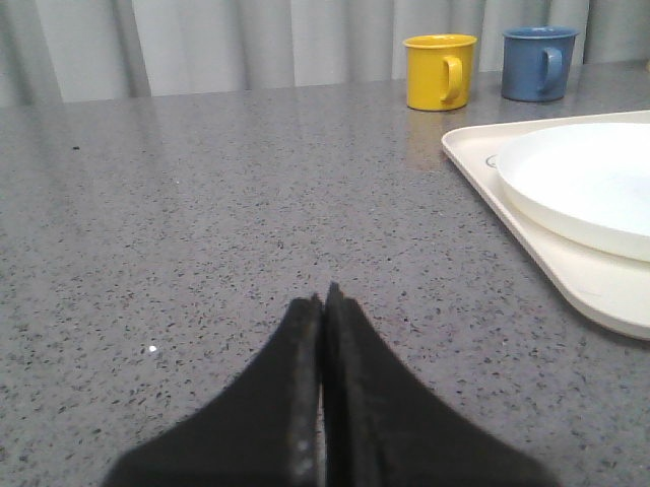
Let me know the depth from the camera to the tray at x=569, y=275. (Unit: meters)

0.252m

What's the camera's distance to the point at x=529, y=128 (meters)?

0.445m

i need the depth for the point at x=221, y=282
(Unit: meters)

0.268m

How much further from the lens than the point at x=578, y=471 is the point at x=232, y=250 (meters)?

0.140m

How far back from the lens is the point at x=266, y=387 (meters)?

0.078m

